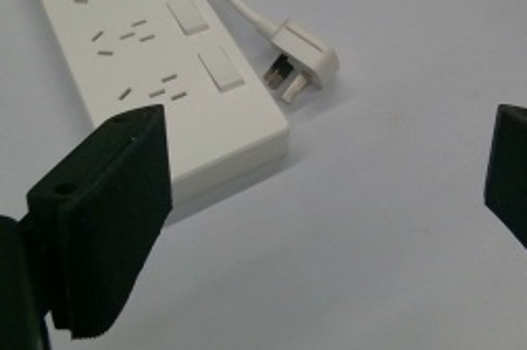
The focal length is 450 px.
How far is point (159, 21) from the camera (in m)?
0.257
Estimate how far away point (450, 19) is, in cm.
31.3
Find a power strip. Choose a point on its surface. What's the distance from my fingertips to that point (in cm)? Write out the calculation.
Where the fingertips would meet: at (340, 137), depth ~ 11.2 cm
Power strip: at (144, 40), depth ~ 24.9 cm
Forward = object depth - fingertip depth = 24.9 - 11.2 = 13.7 cm
Right of the fingertips ~ -9.5 cm
Down from the fingertips ~ -5.1 cm
Straight-line distance = sqrt(forward**2 + right**2 + down**2) = sqrt(13.7**2 + (-9.5)**2 + (-5.1)**2) = 17.4 cm
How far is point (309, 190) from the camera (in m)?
0.235
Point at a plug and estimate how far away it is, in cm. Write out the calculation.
Pixel: (307, 55)
Opposite edges: (267, 34), (320, 87)
Size in the image = sqrt((320 - 267)**2 + (87 - 34)**2) = 75 px
True size ~ 4.3 cm
Depth = focal length * true size / size in the image = 450 * 4.3 / 75 = 25.8 cm
